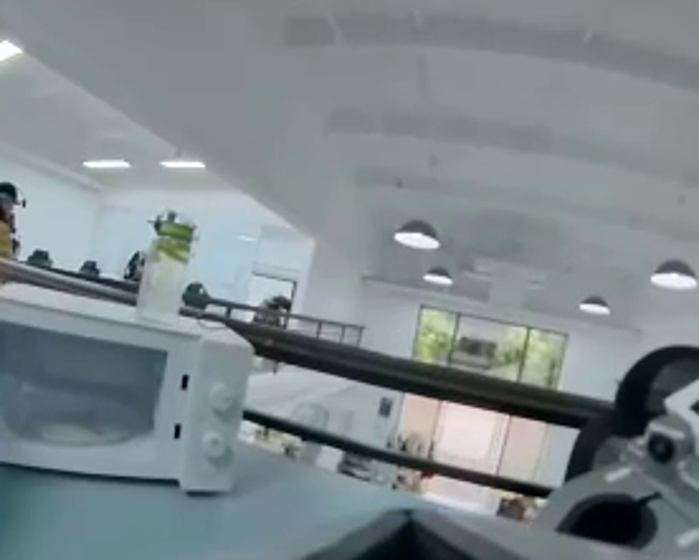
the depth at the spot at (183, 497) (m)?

approx. 0.535 metres

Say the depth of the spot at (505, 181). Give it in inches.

approx. 194.2 inches

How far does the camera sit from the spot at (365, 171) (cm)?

approx. 558.4 centimetres

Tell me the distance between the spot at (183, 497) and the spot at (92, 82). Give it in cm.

approx. 286.2 centimetres

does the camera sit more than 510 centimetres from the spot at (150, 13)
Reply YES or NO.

NO

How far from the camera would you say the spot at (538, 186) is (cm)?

approx. 478.7 centimetres

